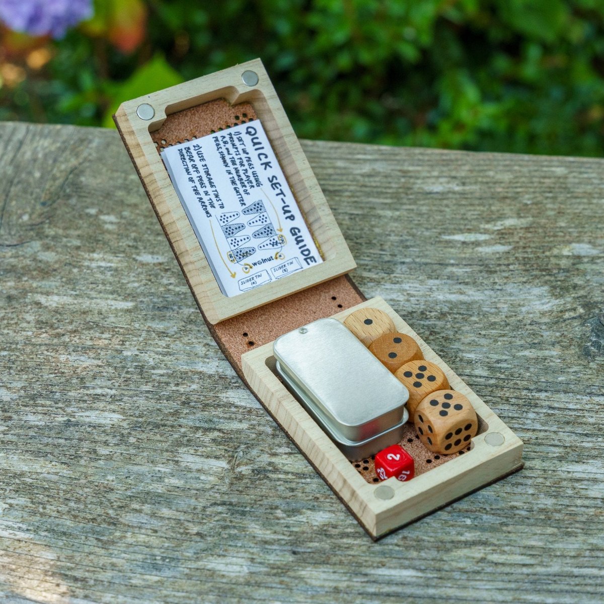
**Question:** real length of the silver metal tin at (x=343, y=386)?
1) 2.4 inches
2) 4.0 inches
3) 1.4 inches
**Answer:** 1

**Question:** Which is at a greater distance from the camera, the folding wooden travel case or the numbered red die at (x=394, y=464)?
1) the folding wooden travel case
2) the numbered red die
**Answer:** 1

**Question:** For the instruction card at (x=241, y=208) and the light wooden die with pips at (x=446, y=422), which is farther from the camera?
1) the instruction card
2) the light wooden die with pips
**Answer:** 1

